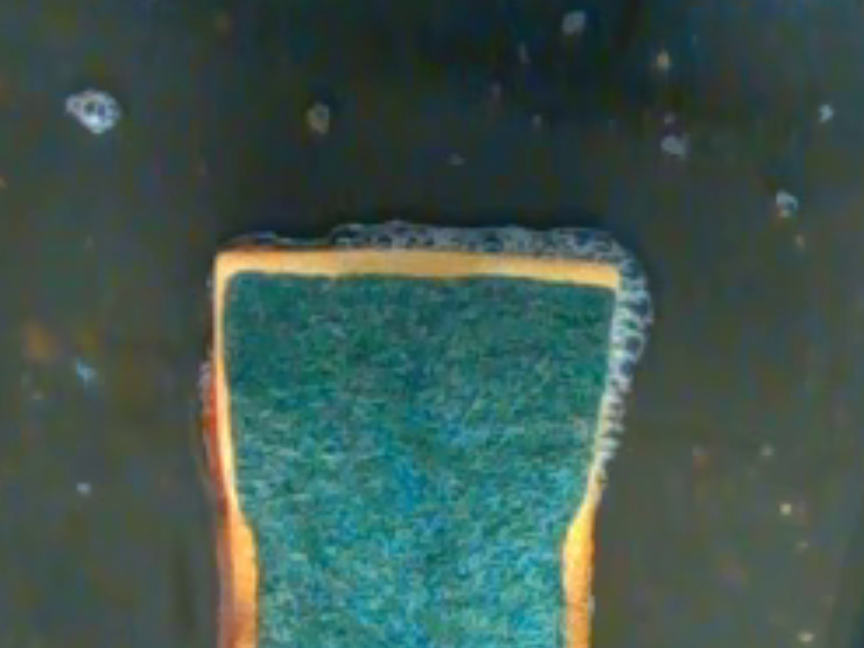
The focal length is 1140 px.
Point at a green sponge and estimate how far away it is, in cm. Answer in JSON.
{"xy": [428, 348], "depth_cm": 14.7}
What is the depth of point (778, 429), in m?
0.183
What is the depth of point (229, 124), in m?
0.163
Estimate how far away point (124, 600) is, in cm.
16.8
